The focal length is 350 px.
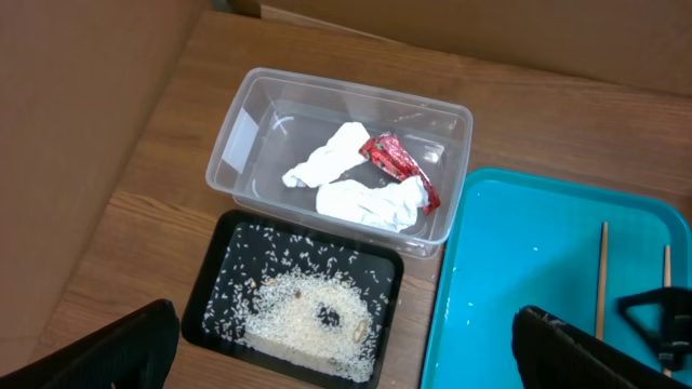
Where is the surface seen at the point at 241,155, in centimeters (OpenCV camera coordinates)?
(-15.7, -5.9, 52.0)

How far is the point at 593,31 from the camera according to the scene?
0.48m

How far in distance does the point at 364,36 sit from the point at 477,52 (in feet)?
0.64

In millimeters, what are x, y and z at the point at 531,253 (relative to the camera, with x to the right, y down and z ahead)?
(254, 81, 484)

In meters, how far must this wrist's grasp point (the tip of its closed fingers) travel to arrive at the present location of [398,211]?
0.39

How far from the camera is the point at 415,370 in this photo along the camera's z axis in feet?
1.50

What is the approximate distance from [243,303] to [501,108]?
492 mm

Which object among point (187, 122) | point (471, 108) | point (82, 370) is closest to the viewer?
point (82, 370)

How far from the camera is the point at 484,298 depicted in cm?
47.3

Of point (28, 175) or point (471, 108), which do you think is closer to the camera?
point (28, 175)

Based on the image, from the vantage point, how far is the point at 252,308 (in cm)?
49.6

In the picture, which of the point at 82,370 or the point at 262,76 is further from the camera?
the point at 262,76

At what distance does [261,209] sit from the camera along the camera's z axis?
51.9 centimetres

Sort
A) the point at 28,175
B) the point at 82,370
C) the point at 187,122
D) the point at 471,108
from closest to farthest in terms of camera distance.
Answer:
the point at 82,370
the point at 28,175
the point at 471,108
the point at 187,122

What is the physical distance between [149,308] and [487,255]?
475mm

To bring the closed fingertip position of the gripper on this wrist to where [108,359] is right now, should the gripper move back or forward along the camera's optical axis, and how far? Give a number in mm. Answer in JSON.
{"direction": "back", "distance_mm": 27}

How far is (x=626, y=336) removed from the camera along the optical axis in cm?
44.4

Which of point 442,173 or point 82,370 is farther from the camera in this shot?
point 442,173

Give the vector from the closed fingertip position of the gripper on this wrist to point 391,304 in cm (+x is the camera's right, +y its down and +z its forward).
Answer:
(6.0, 11.4, 37.8)

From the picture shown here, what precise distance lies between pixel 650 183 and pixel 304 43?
23.13 inches

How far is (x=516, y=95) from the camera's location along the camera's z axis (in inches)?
22.10

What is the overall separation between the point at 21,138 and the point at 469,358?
62.6cm

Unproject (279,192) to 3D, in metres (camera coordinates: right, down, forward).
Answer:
(-0.105, -0.003, 0.540)

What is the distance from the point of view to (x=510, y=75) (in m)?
0.57

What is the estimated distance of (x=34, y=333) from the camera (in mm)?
504

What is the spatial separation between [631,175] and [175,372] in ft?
2.32

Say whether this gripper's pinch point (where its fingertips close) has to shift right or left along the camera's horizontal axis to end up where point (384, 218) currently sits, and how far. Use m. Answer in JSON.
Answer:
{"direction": "right", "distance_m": 0.052}
